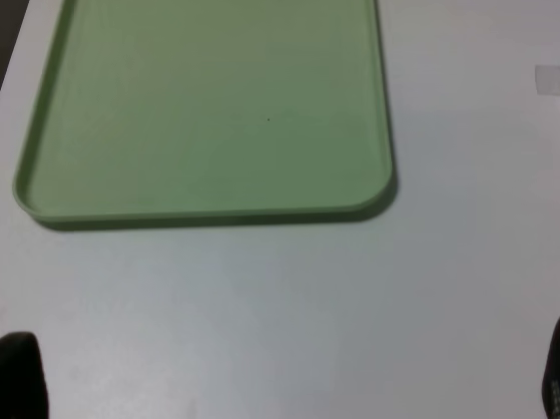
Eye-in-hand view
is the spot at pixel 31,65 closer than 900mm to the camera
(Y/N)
Y

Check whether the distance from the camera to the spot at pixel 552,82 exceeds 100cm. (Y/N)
N

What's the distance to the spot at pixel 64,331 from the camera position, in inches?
14.4

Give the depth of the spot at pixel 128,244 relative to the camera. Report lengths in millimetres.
395

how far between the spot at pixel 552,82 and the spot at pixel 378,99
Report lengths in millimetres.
118

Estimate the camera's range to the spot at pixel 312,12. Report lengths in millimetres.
498

